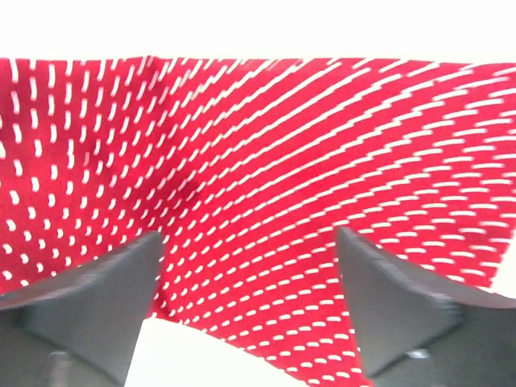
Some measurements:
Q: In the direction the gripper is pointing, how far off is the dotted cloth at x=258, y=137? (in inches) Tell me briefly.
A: 3.9 inches in the pointing direction.
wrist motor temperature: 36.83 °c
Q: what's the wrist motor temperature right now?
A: the wrist motor is at 36.83 °c.
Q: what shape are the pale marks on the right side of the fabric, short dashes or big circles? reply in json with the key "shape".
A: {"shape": "short dashes"}
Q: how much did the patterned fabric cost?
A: i can't tell what the fabric cost from a photo.
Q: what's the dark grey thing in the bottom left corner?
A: it looks like one of the gripper's fingers.
